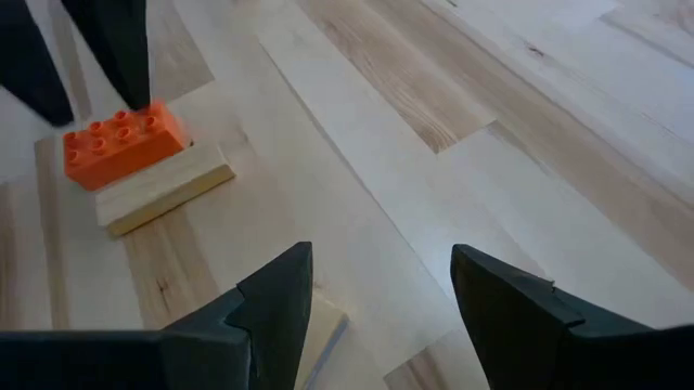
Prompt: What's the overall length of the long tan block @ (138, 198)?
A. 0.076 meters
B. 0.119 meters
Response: A.

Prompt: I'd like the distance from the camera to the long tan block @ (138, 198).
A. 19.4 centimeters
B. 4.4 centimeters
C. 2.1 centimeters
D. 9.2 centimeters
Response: A.

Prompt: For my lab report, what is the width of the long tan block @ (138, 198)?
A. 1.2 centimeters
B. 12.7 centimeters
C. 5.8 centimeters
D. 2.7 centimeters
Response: D.

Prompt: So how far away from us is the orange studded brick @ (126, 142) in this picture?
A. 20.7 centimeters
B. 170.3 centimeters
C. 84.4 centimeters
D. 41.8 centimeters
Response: A.

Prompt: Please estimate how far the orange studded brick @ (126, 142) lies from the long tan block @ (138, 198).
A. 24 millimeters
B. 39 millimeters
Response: B.

